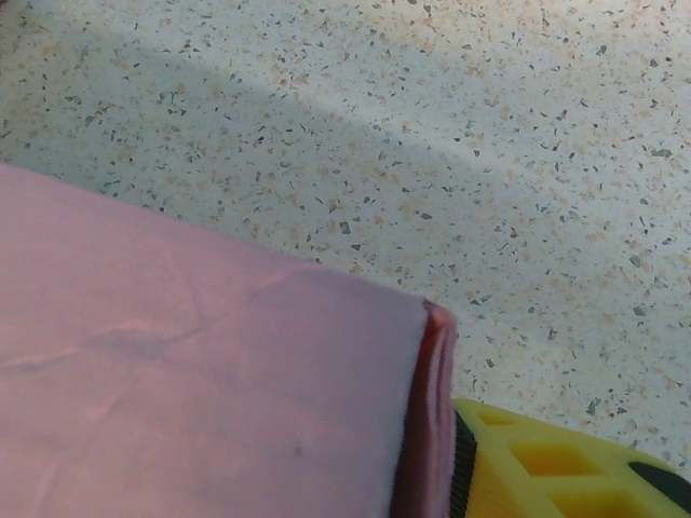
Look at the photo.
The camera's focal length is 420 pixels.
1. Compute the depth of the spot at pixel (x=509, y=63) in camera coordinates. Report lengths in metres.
0.161 m
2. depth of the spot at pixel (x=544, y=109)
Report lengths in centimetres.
15.7 cm
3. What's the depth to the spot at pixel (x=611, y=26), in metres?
0.166 m
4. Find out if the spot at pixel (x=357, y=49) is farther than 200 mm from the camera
No
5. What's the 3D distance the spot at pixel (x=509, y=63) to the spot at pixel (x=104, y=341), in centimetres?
16.5 cm
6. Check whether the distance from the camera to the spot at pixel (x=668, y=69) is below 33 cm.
Yes
